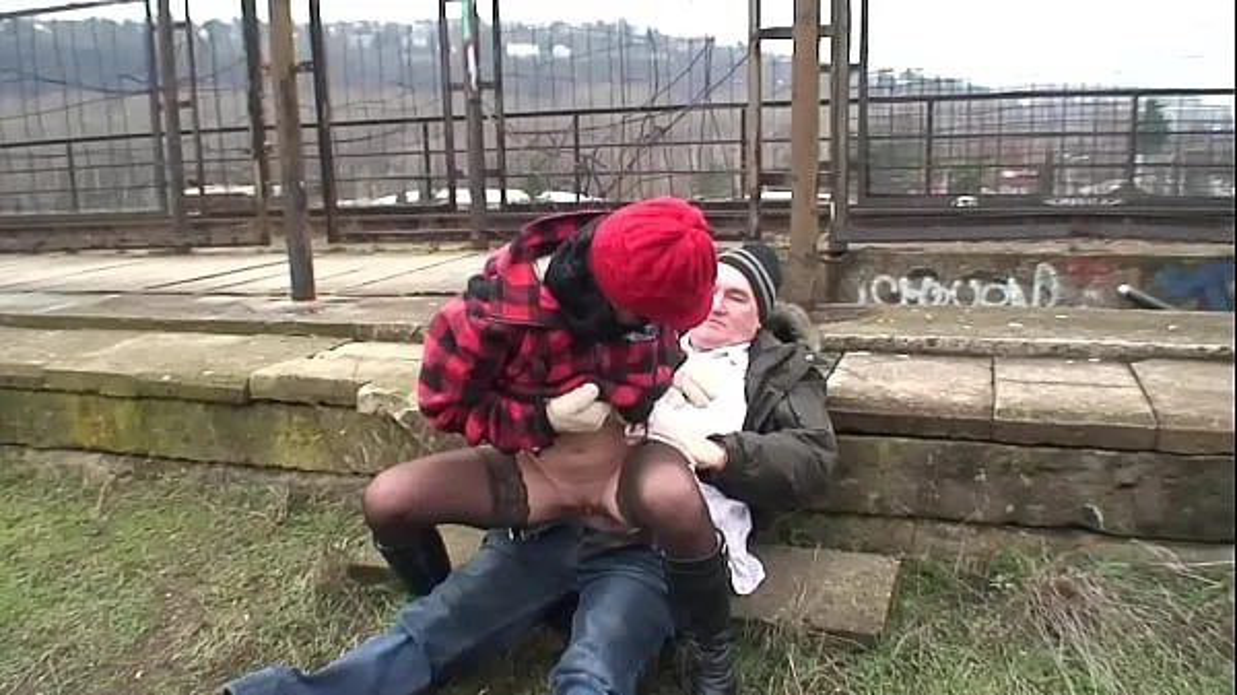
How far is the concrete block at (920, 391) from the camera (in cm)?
234.6
